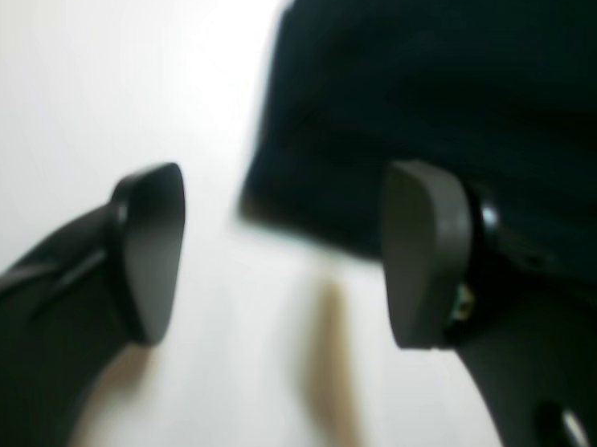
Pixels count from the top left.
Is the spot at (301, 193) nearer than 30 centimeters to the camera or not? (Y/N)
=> Y.
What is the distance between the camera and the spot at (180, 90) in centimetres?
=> 17.4 centimeters.
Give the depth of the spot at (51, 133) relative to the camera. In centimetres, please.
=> 16.3 centimeters.
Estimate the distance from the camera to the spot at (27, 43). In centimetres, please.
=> 16.6 centimeters.
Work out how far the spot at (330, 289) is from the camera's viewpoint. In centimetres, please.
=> 17.7 centimeters.
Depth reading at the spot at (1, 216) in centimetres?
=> 15.7 centimeters.
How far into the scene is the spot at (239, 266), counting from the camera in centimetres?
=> 17.2 centimeters.
